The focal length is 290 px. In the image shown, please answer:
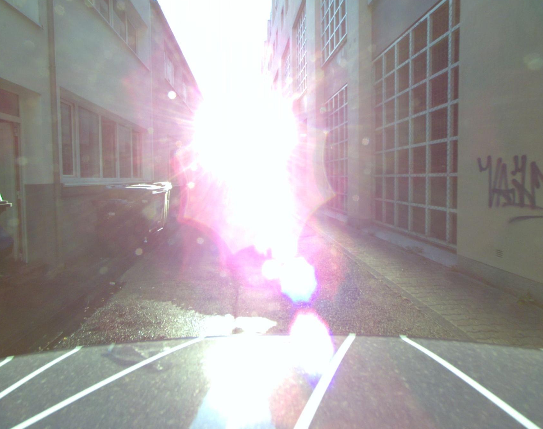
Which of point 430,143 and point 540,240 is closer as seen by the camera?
point 540,240

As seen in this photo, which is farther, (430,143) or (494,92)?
(430,143)

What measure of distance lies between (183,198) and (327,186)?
6.84 m

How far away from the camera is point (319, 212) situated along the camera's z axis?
40.8ft

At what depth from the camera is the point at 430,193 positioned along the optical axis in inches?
221

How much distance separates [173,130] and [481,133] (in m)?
10.7

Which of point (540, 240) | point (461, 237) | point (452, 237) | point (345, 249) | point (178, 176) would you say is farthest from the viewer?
point (178, 176)

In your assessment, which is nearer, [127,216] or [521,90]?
[521,90]

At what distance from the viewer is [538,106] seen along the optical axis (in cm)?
315

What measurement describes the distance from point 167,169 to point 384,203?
7817 mm

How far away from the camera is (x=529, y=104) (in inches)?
128

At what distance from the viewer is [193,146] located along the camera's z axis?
53.5 feet

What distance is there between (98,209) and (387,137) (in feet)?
23.0

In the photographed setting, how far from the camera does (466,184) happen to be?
13.8ft

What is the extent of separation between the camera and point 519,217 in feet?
11.5

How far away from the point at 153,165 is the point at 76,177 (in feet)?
13.1

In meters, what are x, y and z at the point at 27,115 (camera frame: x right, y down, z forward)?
(-3.58, -1.44, 3.92)

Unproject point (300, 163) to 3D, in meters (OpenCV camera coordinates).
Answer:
(2.08, -3.86, 21.60)

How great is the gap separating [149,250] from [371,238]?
526 centimetres

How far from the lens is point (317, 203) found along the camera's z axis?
12.4 meters

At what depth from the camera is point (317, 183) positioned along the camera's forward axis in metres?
12.3

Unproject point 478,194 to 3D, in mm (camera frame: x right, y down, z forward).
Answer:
(2716, -286, 4031)

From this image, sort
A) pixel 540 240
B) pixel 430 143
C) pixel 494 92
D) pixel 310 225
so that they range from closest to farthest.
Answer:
pixel 540 240, pixel 494 92, pixel 430 143, pixel 310 225
